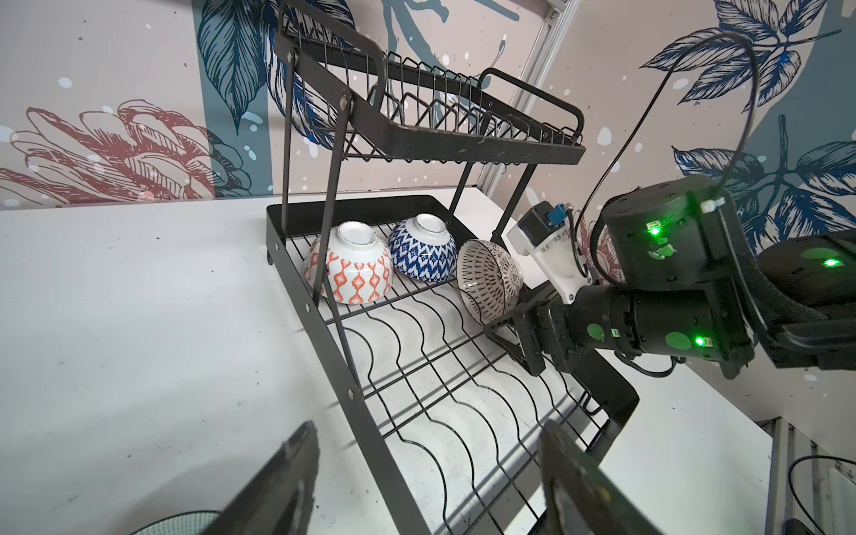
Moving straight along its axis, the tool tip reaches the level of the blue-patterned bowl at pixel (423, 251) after 12in.
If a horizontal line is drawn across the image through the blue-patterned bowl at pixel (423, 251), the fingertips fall below it.
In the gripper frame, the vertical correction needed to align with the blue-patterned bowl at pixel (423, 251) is 3in down.
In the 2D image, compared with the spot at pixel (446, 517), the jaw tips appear higher.
